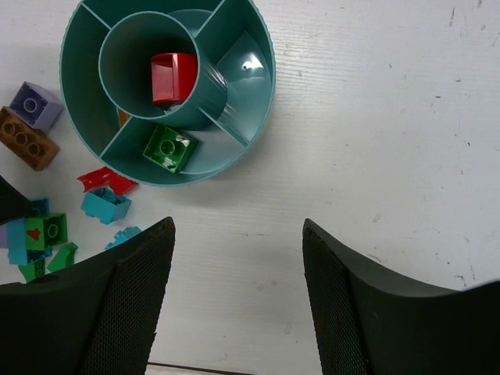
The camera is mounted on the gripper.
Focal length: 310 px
- Would a rule saying the gripper must be to the left of the red lego at x=174, y=70, in the camera's view, be satisfied? Answer in JSON.
- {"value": "no"}
- Which of the blue brick at x=101, y=203 or the red lego at x=174, y=70 has the larger y coordinate if y increases upward in the image? Answer in JSON.
- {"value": "the red lego"}
- If the wrist camera rolled 180 degrees about its lens axis, on which side of the purple brick at x=35, y=105 would the red lego at x=174, y=70 appear, left or right? Answer in JSON.
- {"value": "left"}
- If a vertical line through the gripper splits the frame and I delete the piece lacking the blue brick at x=101, y=203, is it the left or right piece that gets deleted? Answer in JSON.
- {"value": "right"}
